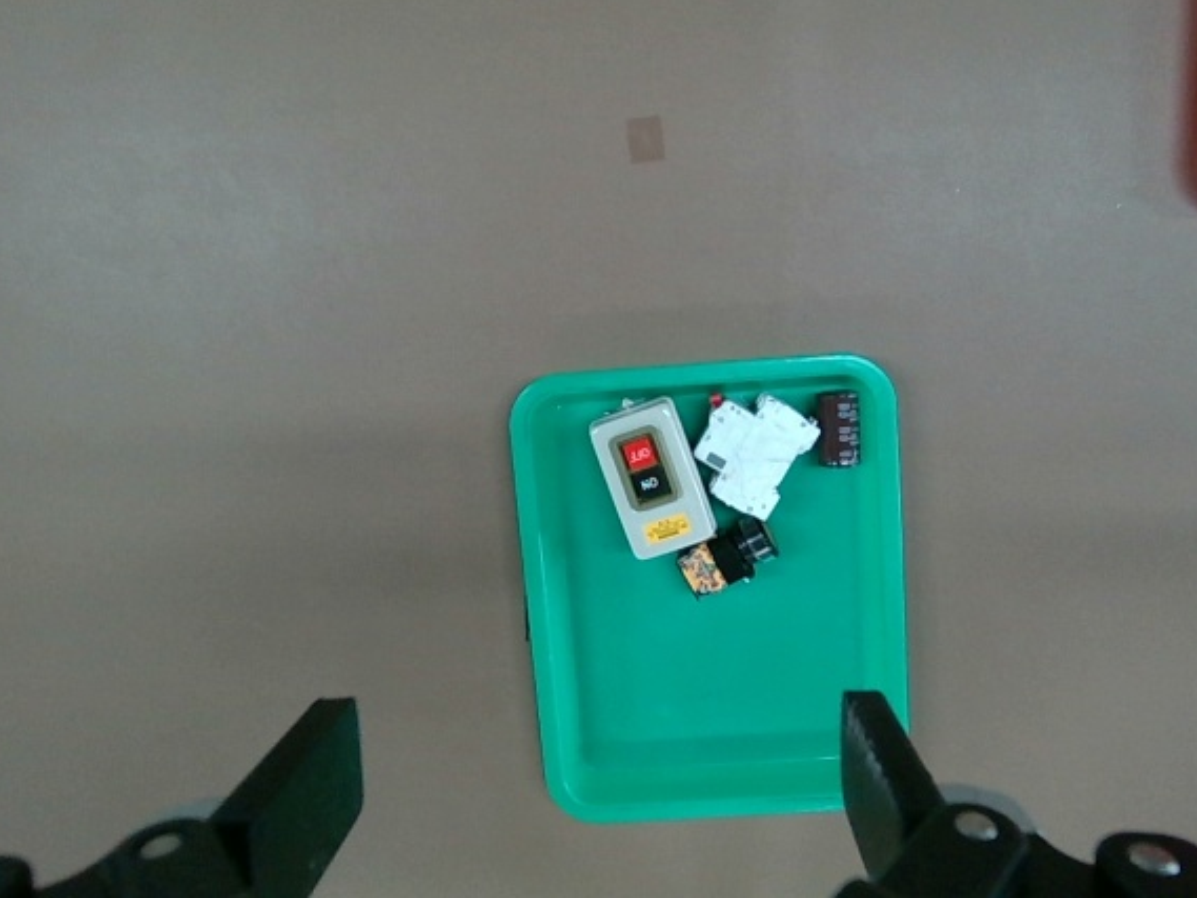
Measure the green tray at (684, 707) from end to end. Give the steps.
Real size: about 32.7 cm
Edges: (700, 365), (728, 814)
Size in the image = sqrt((728 - 700)^2 + (814 - 365)^2) = 450 px
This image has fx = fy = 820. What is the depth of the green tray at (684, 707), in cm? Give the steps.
Distance from the camera = focal length * real size / size in the image = 820 * 32.7 / 450 = 59.6 cm
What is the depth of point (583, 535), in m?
0.591
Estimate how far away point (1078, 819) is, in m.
0.613
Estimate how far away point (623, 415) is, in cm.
53.6
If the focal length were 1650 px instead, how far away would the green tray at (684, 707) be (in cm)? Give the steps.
Distance from the camera = focal length * real size / size in the image = 1650 * 32.7 / 450 = 119.9 cm
